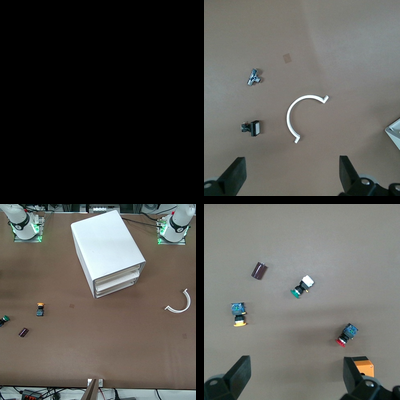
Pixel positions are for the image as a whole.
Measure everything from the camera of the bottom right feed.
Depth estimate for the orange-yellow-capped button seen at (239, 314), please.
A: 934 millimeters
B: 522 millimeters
B
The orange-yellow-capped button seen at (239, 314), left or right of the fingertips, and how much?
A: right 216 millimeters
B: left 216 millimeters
B
